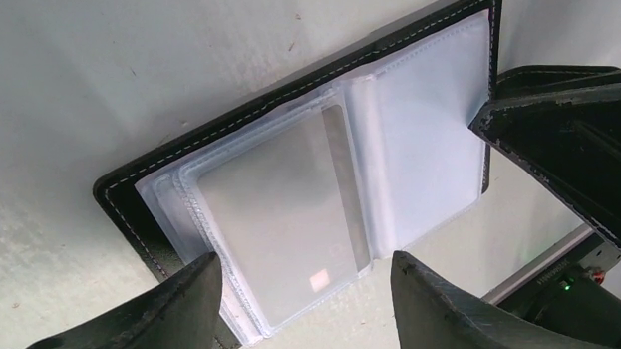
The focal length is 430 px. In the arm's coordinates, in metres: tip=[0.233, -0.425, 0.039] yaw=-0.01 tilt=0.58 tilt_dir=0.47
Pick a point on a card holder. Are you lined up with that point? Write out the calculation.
Card holder: pixel (308, 182)
Where the gripper would land: (280, 231)
Offset right in the image ≈ 0.014 m
Offset up in the image ≈ 0.017 m
Image right, in the arm's axes = (cos(yaw), sin(yaw)) = (cos(-0.01), sin(-0.01)) = (1.000, -0.010)
Image up, in the arm's axes = (-sin(yaw), cos(yaw)) = (0.010, 1.000)
Move = offset right · image right + offset up · image up = 0.014 · (1.000, -0.010) + 0.017 · (0.010, 1.000) = (0.014, 0.017) m
Target = tip + move = (0.233, -0.425) + (0.014, 0.017) = (0.247, -0.408) m
Distance to move = √(0.014² + 0.017²) = 0.022 m
Lined up (within 0.02 m)? 0.022 ≥ 0.02, so no
